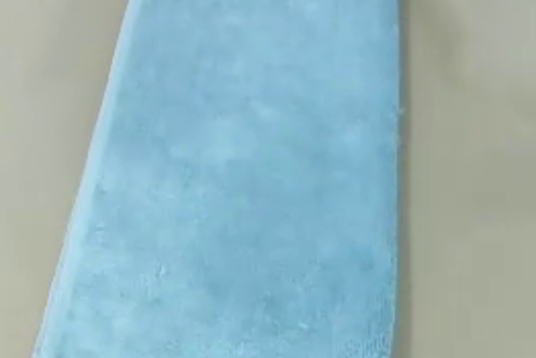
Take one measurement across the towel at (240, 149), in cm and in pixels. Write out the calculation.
Real size ≈ 16.5 cm
Edge pixels: (94, 136), (395, 164)
Apparent size = √((395 - 94)² + (164 - 136)²) = 302 px
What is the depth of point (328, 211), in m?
0.376
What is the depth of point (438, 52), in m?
0.428
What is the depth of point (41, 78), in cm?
41.2
